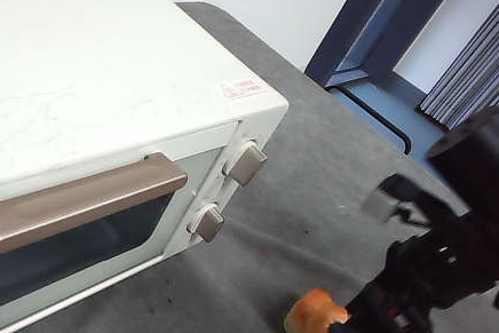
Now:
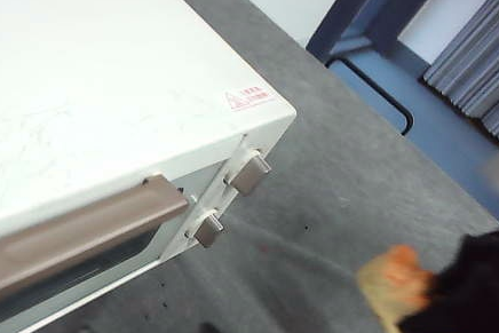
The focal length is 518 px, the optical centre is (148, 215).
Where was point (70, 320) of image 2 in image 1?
[76, 312]
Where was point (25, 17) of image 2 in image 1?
[33, 16]
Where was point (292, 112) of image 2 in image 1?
[284, 104]
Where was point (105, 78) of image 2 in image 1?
[107, 67]
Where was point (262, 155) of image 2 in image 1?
[258, 146]
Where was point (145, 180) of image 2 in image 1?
[146, 156]
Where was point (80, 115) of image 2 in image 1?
[84, 95]
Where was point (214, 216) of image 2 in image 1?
[215, 210]
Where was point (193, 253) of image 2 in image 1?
[196, 252]
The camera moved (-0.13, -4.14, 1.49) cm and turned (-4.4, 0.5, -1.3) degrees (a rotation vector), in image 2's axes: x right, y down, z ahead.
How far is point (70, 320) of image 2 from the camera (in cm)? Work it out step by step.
Match in image 1: (76, 312)
Lens distortion: small
With the camera's turn undone = (76, 312) rotated by (4.4, -0.5, 1.3) degrees = (71, 270)
Parallax in y = 270 - 320 = -50 px
Pixels from centre = 270 - 215 = 55 px
Depth = (focal length * move down - pixels from centre * move ahead) / parallax = (518 * (-4.14) - 55 * 1.49) / (-50) = (-2144.52 - 81.95) / (-50) = -2226.47 / (-50) = 44.5 cm
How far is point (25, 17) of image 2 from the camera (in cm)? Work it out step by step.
Match in image 1: (33, 16)
Lens distortion: small
With the camera's turn undone = (33, 16) rotated by (4.4, -0.5, 1.3) degrees = (29, -34)
Parallax in y = -34 - 17 = -51 px
Pixels from centre = -34 - 215 = -249 px
Depth = (focal length * move down - pixels from centre * move ahead) / parallax = (518 * (-4.14) - (-249) * 1.49) / (-51) = (-2144.52 - (-371.01)) / (-51) = -1773.51 / (-51) = 34.8 cm
